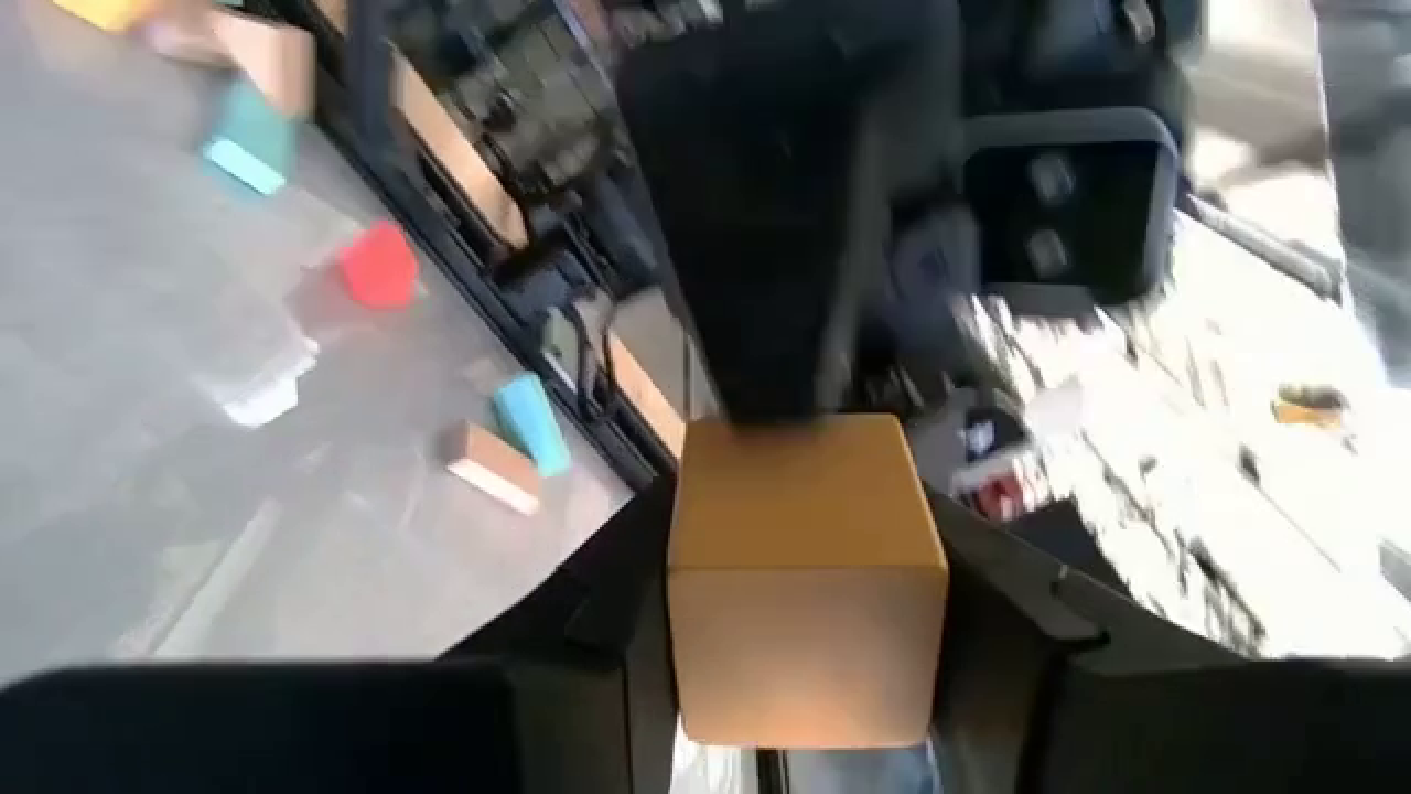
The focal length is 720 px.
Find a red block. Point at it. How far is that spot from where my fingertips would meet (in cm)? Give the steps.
Where the fingertips would meet: at (773, 516), depth ~ 10.9 cm
Red block: at (375, 261), depth ~ 38.2 cm
Forward = object depth - fingertip depth = 38.2 - 10.9 = 27.3 cm
Right of the fingertips ~ -18.7 cm
Down from the fingertips ~ -9.0 cm
Straight-line distance = sqrt(forward**2 + right**2 + down**2) = sqrt(27.3**2 + (-18.7)**2 + (-9.0)**2) = 34.3 cm
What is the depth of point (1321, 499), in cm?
295.4
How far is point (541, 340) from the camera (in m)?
0.503
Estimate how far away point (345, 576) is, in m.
0.294
